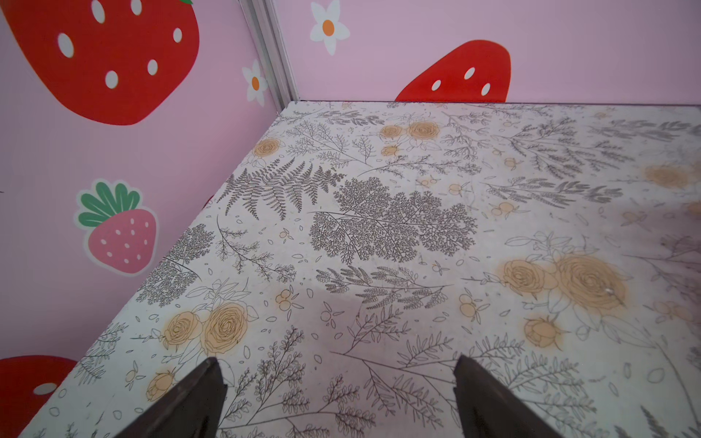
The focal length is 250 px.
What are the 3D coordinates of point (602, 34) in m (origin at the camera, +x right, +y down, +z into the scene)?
(0.297, -0.205, 0.280)

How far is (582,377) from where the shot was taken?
144mm

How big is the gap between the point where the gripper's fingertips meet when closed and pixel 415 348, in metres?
0.094

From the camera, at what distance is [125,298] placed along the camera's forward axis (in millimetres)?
251

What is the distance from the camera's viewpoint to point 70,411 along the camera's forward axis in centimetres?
18.5

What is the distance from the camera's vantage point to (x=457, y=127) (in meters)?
0.305

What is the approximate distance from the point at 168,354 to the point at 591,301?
1.041ft

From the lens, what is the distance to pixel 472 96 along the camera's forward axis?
0.365 m

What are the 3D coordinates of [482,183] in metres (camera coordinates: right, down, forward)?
(0.140, -0.039, 0.245)

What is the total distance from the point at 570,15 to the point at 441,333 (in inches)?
14.42

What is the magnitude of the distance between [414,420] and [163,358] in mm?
194

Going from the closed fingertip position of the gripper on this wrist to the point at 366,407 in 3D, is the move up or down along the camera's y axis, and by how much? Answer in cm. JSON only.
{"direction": "down", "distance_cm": 5.7}

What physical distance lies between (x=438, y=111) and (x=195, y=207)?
342 mm

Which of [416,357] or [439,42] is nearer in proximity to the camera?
[416,357]

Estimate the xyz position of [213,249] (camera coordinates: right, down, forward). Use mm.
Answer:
(-138, 24, 261)

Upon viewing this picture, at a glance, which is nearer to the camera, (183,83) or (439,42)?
(183,83)

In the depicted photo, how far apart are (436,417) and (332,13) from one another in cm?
45.9

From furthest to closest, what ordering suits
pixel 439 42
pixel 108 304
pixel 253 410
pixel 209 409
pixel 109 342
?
pixel 439 42
pixel 108 304
pixel 109 342
pixel 253 410
pixel 209 409

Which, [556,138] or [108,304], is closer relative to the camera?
[108,304]

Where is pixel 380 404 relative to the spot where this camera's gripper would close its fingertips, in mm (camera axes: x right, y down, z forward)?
(24, 55, 59)

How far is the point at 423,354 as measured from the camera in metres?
0.166

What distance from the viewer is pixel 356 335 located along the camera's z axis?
18.2 cm

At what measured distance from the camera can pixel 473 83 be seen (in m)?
0.359

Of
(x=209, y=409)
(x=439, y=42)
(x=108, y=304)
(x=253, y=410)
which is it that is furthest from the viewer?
(x=439, y=42)

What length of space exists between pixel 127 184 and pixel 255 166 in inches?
5.42

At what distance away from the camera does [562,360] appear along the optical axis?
0.494 ft

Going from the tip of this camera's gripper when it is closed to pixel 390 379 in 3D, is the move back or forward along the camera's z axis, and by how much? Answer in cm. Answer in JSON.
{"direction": "forward", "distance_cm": 6.5}
